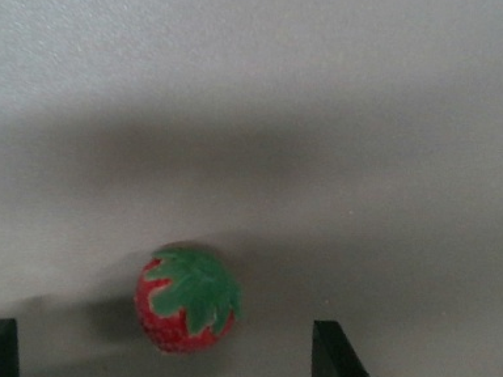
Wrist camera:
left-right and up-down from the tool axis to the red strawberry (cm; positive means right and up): (0.7, 2.0)
